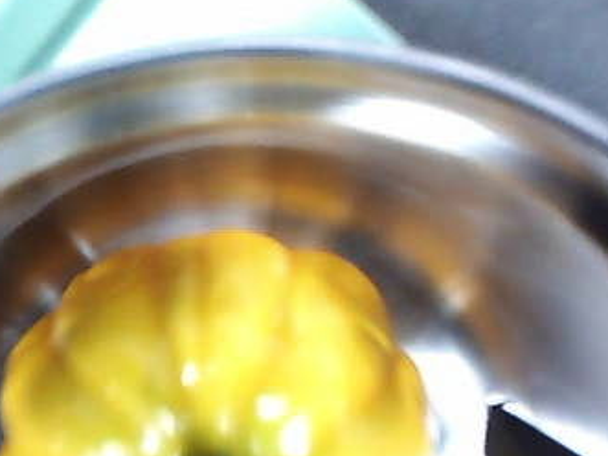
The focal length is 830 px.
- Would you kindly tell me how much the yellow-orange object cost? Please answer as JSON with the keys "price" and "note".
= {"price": null, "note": "I can't tell the price from the photo."}
- Please report the distance between the lens and the yellow-orange pumpkin @ x=210, y=442. In metres, please.
= 0.128
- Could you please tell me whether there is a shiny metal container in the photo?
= Yes, there is a shiny, silver-coloured metal container with a rounded rim.
- Which is nearer to the camera, would you say: the point at x=557, y=127 or the point at x=287, y=444?
= point at x=557, y=127
- What's the 3D distance the yellow-orange pumpkin @ x=210, y=442 to the point at x=316, y=445 (metres)?
= 0.017
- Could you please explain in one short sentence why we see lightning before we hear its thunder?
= Light travels through air much faster than sound does.
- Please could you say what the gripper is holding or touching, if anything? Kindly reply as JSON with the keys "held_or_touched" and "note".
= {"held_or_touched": null, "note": "No gripper fingers can be clearly made out, so I can't tell whether anything is being held or touched."}
- More than 0.07 metres between the camera and the point at x=316, y=445? (yes/no)
= Yes.
